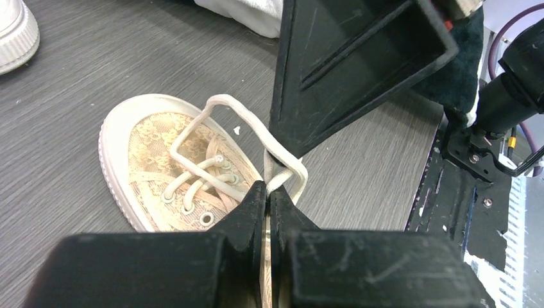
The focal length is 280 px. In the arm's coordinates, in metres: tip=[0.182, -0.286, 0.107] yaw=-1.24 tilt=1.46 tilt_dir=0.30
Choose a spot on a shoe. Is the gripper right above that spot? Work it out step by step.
Shoe: at (19, 33)
Going straight down, the gripper lands at: (267, 188)
Offset right in the image ≈ -0.197 m
Offset up in the image ≈ 0.138 m
Image right, in the arm's axes = (cos(yaw), sin(yaw)) = (cos(-1.24), sin(-1.24)) = (0.325, -0.946)
Image up, in the arm's axes = (-sin(yaw), cos(yaw)) = (0.946, 0.325)
Move = offset right * image right + offset up * image up = -0.197 * (0.325, -0.946) + 0.138 * (0.946, 0.325) = (0.067, 0.231) m
New position = tip + move = (0.182, -0.286) + (0.067, 0.231) = (0.249, -0.055) m
Distance to move = sqrt(0.067^2 + 0.231^2) = 0.241 m
Lined up (within 0.02 m)? 0.241 >= 0.02, so no
